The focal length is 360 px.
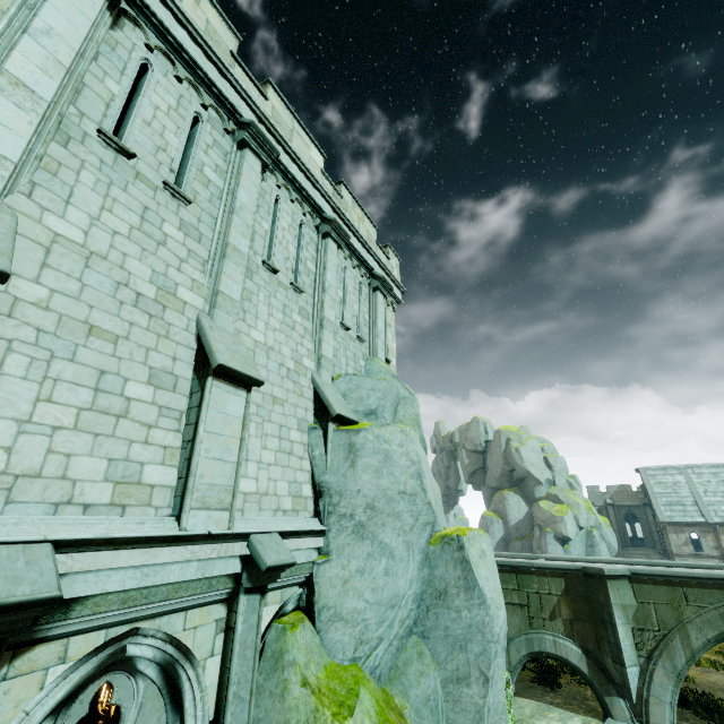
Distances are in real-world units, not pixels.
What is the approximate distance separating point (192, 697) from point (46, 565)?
10.1 feet

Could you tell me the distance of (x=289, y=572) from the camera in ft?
20.6

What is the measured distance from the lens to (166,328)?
557 centimetres

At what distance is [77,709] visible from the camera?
3.93 metres

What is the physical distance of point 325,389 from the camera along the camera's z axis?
8.47m

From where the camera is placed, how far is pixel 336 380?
9531mm

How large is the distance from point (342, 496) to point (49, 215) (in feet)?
21.1

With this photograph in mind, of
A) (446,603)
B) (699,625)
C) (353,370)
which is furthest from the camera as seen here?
(699,625)

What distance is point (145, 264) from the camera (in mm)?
5551

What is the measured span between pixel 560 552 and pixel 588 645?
28.6 meters

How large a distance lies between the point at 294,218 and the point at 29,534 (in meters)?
8.38

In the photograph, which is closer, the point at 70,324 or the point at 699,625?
the point at 70,324

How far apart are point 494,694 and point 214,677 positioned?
5.19m

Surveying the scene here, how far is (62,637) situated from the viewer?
145 inches

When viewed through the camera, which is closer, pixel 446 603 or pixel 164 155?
pixel 164 155

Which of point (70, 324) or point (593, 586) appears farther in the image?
point (593, 586)

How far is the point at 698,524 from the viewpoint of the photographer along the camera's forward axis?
36.1 metres

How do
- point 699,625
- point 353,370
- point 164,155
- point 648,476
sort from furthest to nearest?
point 648,476 > point 699,625 > point 353,370 > point 164,155

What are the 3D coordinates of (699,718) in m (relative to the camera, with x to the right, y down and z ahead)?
(12.16, 12.85, 13.03)

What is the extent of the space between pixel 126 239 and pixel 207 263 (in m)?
1.46

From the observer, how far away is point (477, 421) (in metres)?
54.7

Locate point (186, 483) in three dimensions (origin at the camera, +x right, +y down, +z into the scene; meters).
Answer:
(-2.40, 1.66, 4.93)

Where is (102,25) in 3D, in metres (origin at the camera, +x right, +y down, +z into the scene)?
(-4.07, -5.28, 5.68)
